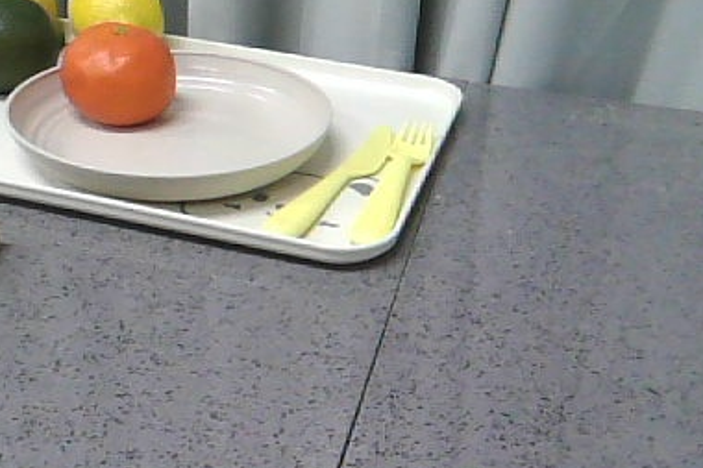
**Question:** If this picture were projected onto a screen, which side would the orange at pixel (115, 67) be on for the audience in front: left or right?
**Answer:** Left.

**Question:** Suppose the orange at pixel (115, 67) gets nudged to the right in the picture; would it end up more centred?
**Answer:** Yes.

